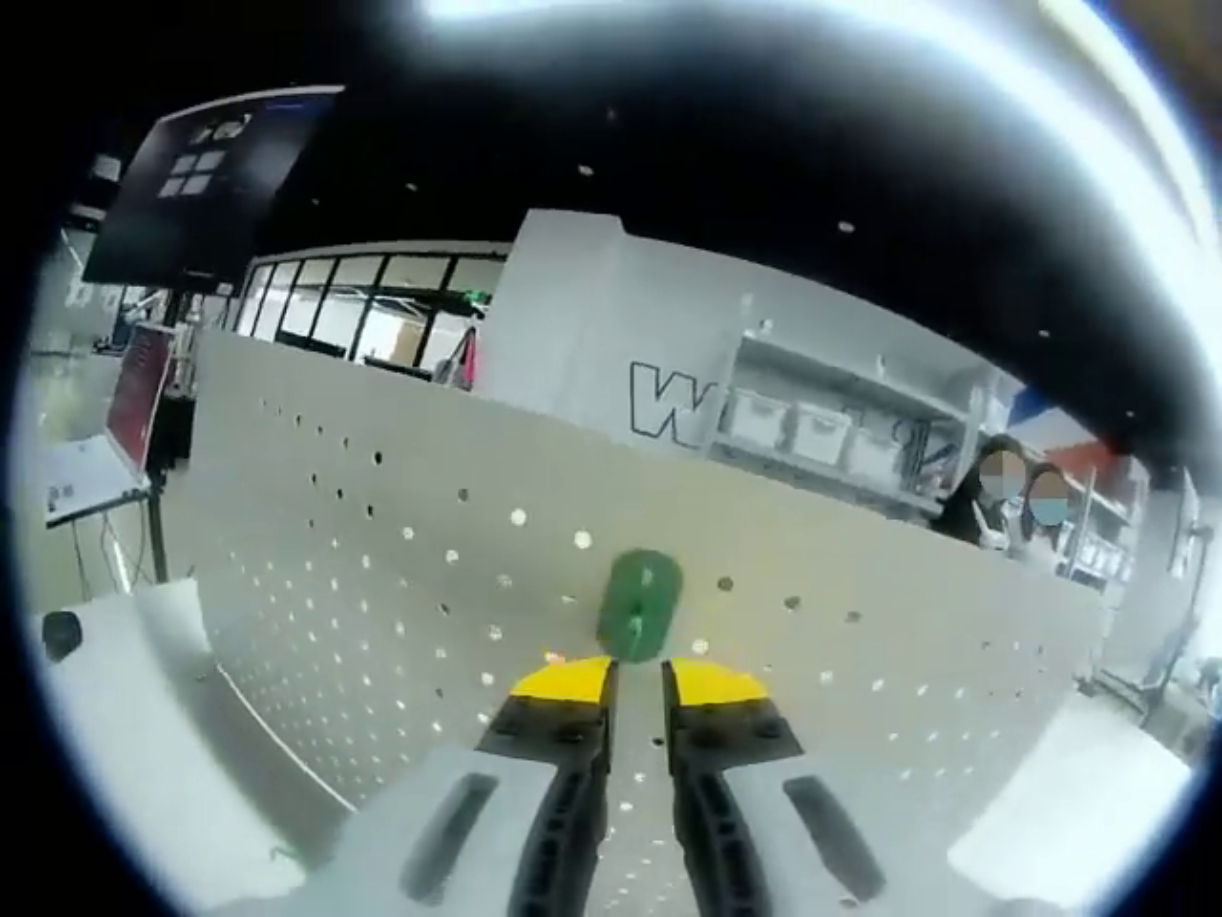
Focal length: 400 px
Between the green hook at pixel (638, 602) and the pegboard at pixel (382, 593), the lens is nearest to the green hook.
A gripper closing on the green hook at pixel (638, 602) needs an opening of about 1.0 inches.
